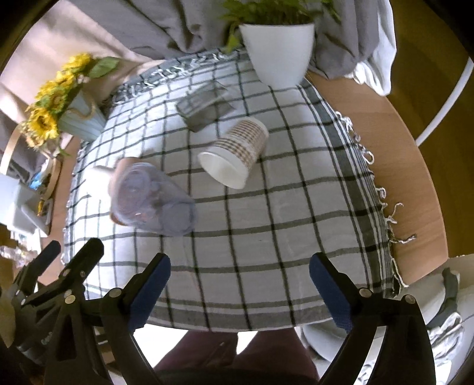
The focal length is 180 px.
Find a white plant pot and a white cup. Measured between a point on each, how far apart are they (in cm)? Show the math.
White plant pot: at (278, 51), depth: about 22.9 cm
White cup: at (229, 159), depth: about 21.1 cm
Gap across the image: about 22.6 cm
Depth gap = 22.9 - 21.1 = 1.8 cm
Total distance = sqrt(gap across the image^2 + depth gap^2) = sqrt(22.6^2 + 1.8^2) = 22.7 cm
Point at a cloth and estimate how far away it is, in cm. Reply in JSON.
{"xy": [308, 198], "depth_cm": 24.3}
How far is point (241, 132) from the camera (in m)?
0.23
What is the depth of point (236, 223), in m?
0.25
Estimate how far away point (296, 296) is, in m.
0.21
